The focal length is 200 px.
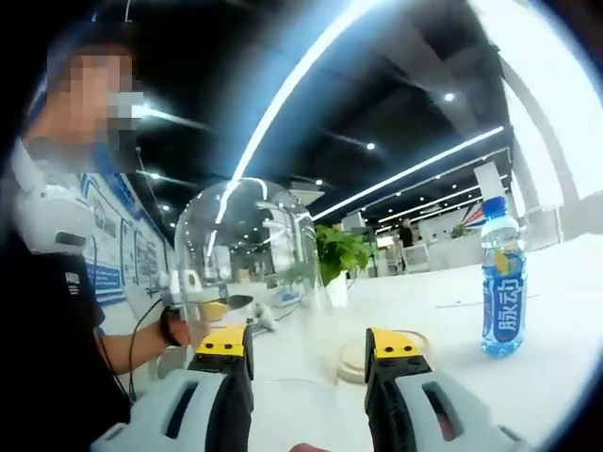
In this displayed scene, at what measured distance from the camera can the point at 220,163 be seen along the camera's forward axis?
9.770ft

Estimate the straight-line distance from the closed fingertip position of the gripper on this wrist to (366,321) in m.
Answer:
0.412

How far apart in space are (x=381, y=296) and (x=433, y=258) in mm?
594

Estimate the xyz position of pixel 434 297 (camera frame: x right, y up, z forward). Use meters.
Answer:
(0.391, -0.204, 0.508)

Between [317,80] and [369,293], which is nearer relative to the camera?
[369,293]

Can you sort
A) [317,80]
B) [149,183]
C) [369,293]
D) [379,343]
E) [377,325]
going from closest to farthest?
[379,343], [377,325], [369,293], [317,80], [149,183]

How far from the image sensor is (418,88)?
1861mm

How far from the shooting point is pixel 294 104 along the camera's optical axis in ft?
7.218

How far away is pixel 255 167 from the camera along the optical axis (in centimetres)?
337.1

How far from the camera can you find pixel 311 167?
3.584 m

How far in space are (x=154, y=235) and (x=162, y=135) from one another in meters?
2.925

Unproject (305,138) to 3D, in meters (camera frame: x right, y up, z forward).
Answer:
(-0.057, 1.452, 2.870)

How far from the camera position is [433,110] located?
2.206 meters

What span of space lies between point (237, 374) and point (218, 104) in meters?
2.686

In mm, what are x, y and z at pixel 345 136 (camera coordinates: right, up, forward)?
(570, 1523, 2869)

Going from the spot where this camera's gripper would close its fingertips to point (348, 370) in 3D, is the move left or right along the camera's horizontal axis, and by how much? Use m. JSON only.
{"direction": "right", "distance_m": 0.042}

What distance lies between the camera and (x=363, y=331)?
400mm

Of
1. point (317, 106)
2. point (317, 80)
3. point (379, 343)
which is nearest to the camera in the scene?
point (379, 343)

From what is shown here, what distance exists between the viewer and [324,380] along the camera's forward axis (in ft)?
0.739

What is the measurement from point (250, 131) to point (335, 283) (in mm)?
2532

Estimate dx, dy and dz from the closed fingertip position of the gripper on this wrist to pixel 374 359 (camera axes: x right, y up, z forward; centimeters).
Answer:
(1.7, 0.0, -5.8)

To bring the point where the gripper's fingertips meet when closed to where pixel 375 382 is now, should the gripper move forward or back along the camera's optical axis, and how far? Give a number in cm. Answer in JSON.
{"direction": "back", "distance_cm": 6.9}

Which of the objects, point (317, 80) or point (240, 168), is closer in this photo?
point (317, 80)

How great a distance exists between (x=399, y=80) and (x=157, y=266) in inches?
231.89

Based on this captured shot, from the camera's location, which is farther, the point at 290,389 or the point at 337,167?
the point at 337,167

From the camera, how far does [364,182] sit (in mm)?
4226

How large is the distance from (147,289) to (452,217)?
23.970 feet
